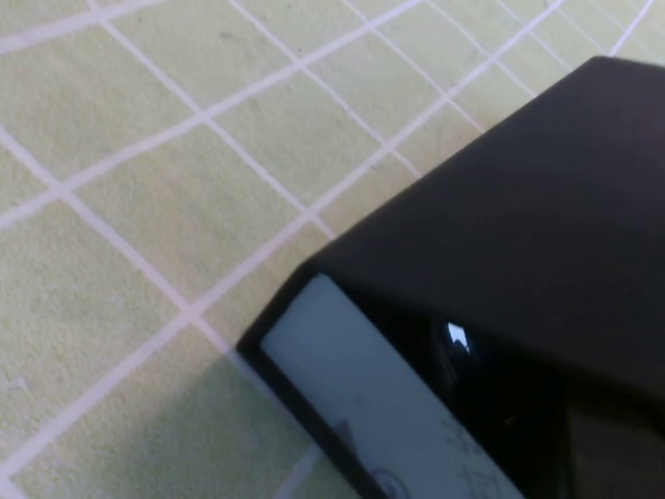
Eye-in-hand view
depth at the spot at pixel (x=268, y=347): 12.9 cm
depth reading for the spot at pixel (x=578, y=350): 9.5 cm
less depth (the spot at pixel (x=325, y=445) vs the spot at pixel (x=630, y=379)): the spot at pixel (x=630, y=379)
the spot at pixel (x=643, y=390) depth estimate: 8.6 cm
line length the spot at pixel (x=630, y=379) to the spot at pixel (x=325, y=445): 6.3 cm
